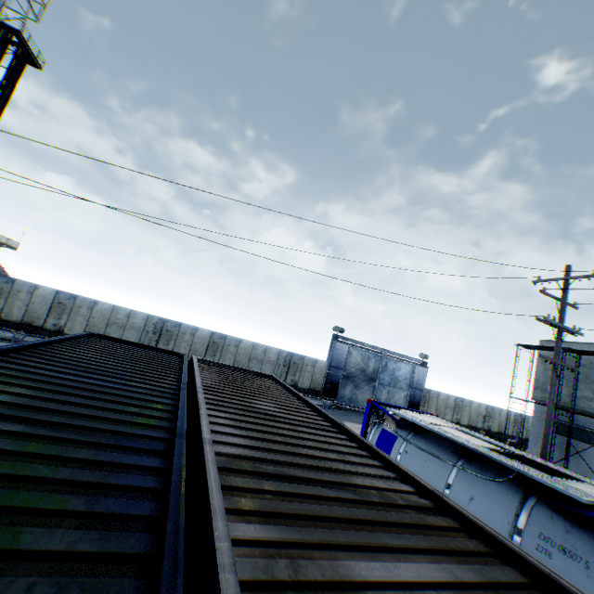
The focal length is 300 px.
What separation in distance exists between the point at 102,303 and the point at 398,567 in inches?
986

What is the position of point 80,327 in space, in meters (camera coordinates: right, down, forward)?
(-15.60, 2.17, 21.38)

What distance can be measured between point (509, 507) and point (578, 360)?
23259 mm

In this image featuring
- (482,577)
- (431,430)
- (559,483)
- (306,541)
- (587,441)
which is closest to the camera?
(306,541)

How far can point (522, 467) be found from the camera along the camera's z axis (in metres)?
5.87

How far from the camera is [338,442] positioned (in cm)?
435

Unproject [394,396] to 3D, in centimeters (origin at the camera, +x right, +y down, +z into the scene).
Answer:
(993, 1012, 3012)

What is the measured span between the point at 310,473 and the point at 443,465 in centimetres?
576

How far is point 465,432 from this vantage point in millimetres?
8891

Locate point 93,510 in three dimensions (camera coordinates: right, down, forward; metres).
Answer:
(-1.15, 1.20, 1.68)

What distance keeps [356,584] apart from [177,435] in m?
1.81

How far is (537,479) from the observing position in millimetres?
5301

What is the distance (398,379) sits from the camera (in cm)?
3039

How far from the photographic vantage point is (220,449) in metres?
2.96

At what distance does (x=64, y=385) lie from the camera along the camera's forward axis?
11.8ft

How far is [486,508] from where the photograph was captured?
5.87 m

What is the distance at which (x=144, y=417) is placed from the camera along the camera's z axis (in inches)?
130

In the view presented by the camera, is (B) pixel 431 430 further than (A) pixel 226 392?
Yes

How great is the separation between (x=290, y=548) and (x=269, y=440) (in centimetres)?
185

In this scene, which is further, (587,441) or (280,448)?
(587,441)

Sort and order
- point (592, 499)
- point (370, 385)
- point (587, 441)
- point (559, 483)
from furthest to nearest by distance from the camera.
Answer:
point (370, 385)
point (587, 441)
point (559, 483)
point (592, 499)

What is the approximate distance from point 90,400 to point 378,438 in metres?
8.29

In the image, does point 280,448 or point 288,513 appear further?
point 280,448
